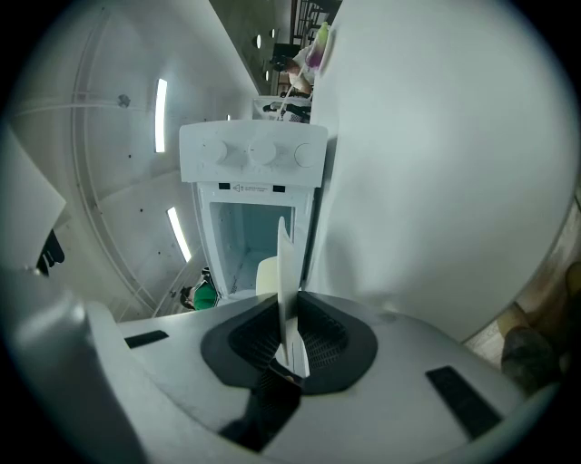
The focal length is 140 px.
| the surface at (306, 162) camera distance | 19.6 cm |
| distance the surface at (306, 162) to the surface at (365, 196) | 11.1 cm |
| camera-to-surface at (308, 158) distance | 19.3 cm |
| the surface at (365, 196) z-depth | 12.2 cm |
